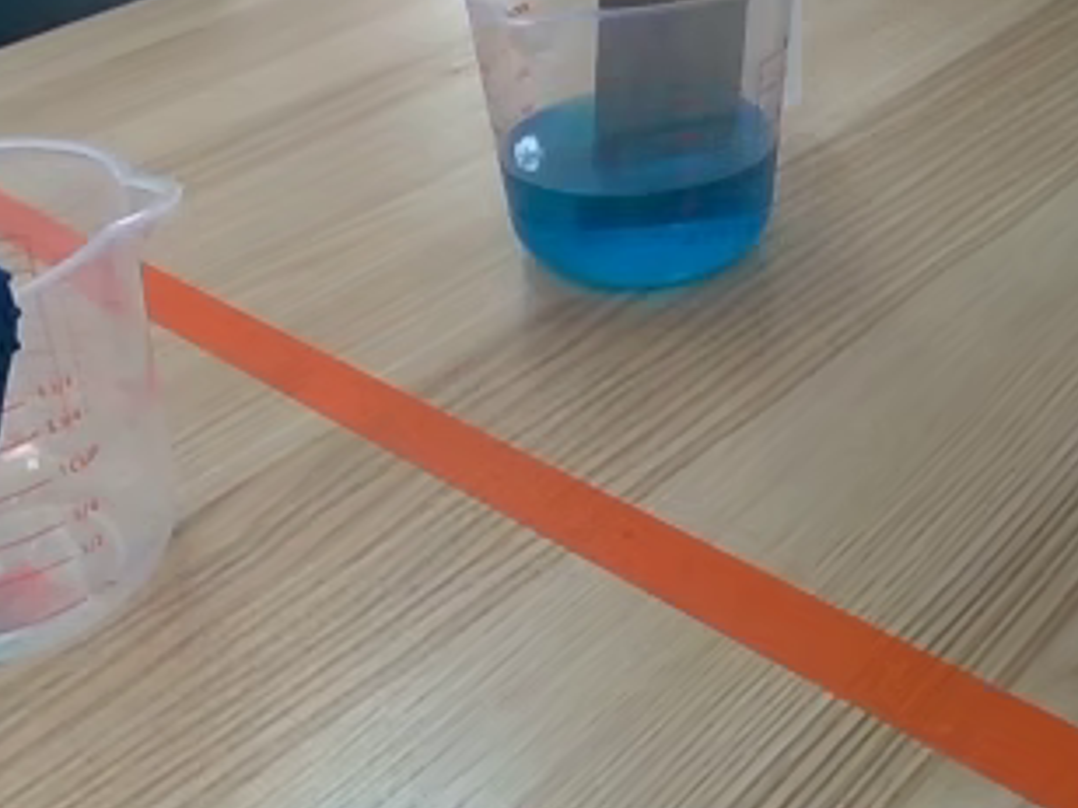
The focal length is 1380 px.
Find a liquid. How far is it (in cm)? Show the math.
Position in the image: (659, 215)
Endpoints: (507, 190), (773, 201)
Span in pixels = √((773 − 507)² + (201 − 190)²) = 266 px
Actual span ≈ 7.5 cm
Depth = focal length × actual span / span in pixels = 1380 × 7.5 / 266 = 38.9 cm
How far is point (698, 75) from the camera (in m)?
0.345
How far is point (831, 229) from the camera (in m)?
0.410
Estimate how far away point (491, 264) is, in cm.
41.8
